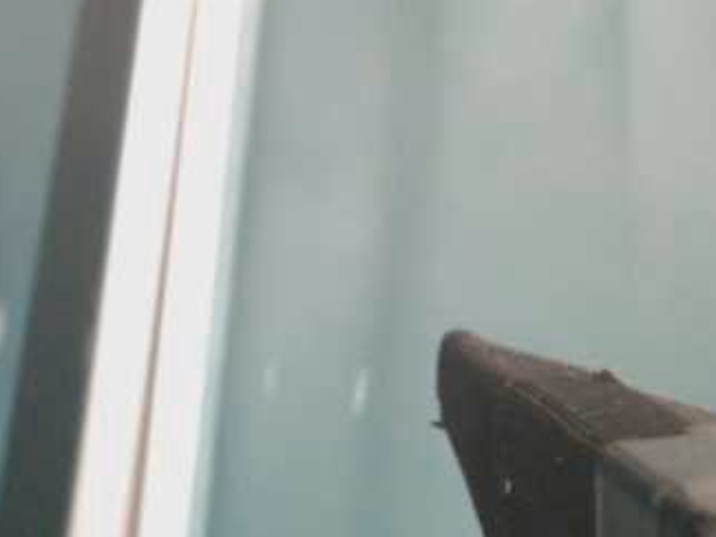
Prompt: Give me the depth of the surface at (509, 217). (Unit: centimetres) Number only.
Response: 53.8

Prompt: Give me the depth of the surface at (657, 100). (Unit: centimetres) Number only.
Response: 58.9

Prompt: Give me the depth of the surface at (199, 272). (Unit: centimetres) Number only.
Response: 47.6

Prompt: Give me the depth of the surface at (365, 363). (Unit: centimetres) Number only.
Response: 48.8

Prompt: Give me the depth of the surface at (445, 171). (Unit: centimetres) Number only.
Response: 54.3

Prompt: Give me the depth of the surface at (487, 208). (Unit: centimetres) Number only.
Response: 53.8

